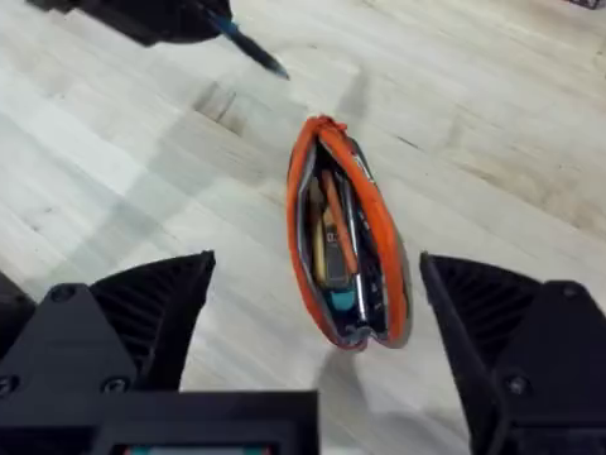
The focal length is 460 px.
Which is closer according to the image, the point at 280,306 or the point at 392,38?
the point at 280,306

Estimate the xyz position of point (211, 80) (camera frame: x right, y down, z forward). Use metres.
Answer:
(-0.115, -0.185, 0.578)

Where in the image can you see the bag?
(307, 190)

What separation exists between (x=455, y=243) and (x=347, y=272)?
12.0 cm

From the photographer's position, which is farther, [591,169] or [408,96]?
[408,96]

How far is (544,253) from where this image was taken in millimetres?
440

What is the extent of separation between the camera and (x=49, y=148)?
0.594 m

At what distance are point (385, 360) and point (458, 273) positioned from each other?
306 millimetres

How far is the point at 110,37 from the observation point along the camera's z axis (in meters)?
0.632

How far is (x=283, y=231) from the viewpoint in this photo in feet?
1.637

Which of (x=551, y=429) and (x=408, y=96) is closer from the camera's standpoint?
(x=551, y=429)

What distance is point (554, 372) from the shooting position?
0.110 m

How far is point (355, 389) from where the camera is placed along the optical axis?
1.438ft

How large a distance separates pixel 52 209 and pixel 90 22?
27.9 centimetres

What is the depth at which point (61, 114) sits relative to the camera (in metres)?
0.607

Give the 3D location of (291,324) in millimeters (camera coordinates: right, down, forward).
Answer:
(-12, 98, 469)

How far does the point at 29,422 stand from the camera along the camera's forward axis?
101mm

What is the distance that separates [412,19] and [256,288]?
1.207 feet
